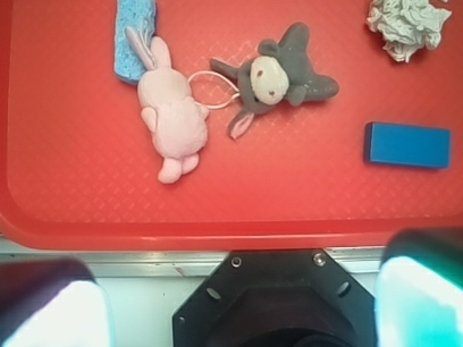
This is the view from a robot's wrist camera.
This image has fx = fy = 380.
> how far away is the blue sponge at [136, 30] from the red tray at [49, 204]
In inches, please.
5.8 in
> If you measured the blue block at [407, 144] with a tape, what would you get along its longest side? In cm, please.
6.7 cm
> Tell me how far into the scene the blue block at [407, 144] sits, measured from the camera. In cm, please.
27.9 cm
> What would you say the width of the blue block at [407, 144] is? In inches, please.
1.2 in
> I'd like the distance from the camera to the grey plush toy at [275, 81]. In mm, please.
254 mm
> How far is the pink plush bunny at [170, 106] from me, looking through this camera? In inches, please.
10.0 in
